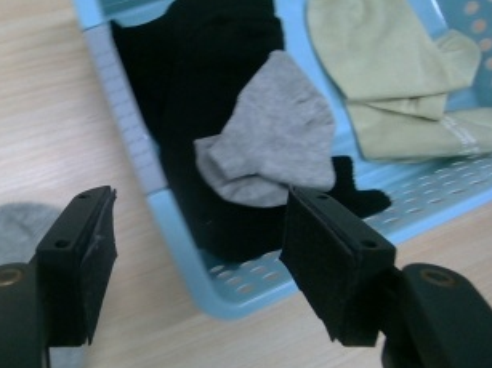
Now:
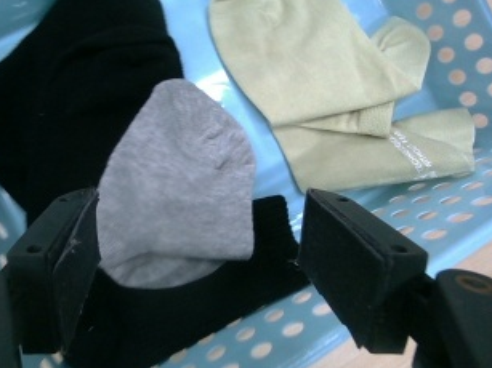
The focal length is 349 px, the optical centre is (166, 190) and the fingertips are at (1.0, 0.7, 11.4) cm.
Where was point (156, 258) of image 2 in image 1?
[257, 181]
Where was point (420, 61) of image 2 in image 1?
[471, 65]
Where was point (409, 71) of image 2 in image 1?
[462, 71]
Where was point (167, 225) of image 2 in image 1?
[272, 155]
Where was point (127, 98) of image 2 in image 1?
[245, 60]
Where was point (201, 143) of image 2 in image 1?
[294, 104]
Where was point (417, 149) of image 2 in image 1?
[465, 130]
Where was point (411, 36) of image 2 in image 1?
[465, 45]
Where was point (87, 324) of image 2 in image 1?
[205, 219]
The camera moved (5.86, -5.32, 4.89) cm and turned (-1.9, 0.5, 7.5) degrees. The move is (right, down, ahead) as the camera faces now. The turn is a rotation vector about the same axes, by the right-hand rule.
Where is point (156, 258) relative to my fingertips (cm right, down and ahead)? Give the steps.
In image 1: (257, 181)
Lens distortion: small
With the camera's turn undone = (257, 181) rotated by (1.9, -0.5, -7.5) degrees = (251, 158)
Shift in y = 158 − 258 = -100 px
Pixels from centre = 158 − 190 = -32 px
Depth = (focal length × move down − pixels from centre × move ahead) / shift = (349 × (-5.32) − (-32) × 4.89) / (-100) = (-1856.68 − (-156.48)) / (-100) = -1700.2 / (-100) = 17.0 cm
Right of the camera = (x − centre x) × depth / focal length = (156 − 166) × 17.0 / 349 = -0.5 cm
Down from the camera = (y − centre y) × depth / focal length = (258 − 190) × 17.0 / 349 = 3.3 cm
From the fingertips = (right, down, depth) − fingertips = (-0.5, 3.3, 17.0) − (1.0, 0.7, 11.4) = (-1.5, 2.6, 5.6) cm
Would the fingertips close on that exact spot? no
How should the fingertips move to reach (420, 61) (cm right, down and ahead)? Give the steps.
In image 1: (471, 65)
Lens distortion: small
With the camera's turn undone = (471, 65) rotated by (1.9, -0.5, -7.5) degrees = (450, 14)
Shift in y = 14 − 61 = -47 px
Pixels from centre = 14 − 190 = -176 px
Depth = (focal length × move down − pixels from centre × move ahead) / shift = (349 × (-5.32) − (-176) × 4.89) / (-47) = (-1856.68 − (-860.64)) / (-47) = -996.04 / (-47) = 21.2 cm
Right of the camera ≈ 15.6 cm
Down from the camera ≈ -8.0 cm
From the fingertips = (right, down, depth) − fingertips = (15.6, -8.0, 21.2) − (1.0, 0.7, 11.4) = (14.6, -8.7, 9.8) cm
Would the fingertips close on that exact spot? no
